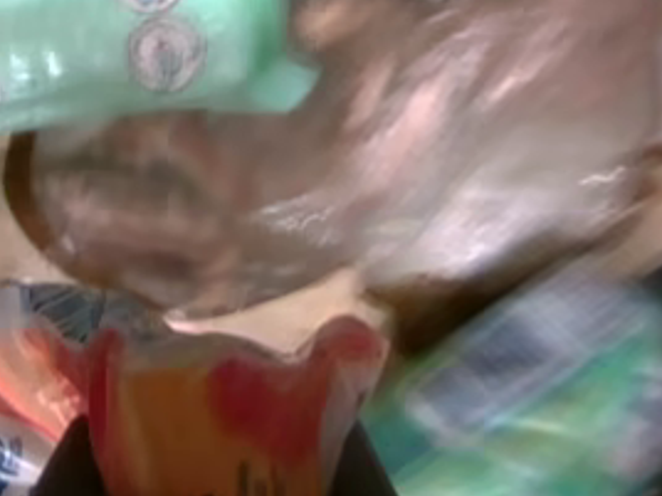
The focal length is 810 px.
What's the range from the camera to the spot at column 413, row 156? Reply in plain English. The camera sees the spot at column 413, row 156 at a depth of 17.4 cm.
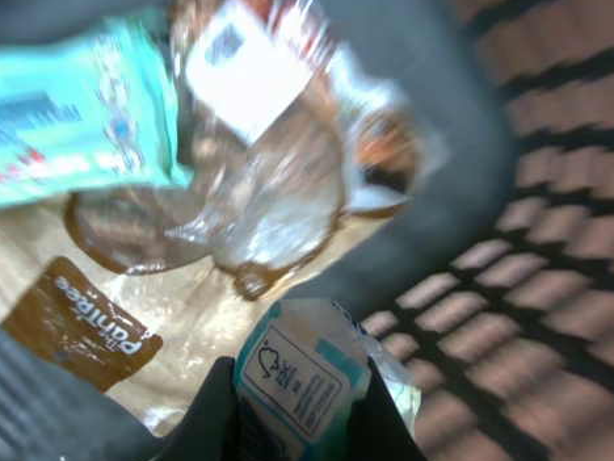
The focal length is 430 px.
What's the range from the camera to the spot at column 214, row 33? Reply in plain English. The camera sees the spot at column 214, row 33 at a depth of 19.0 cm.
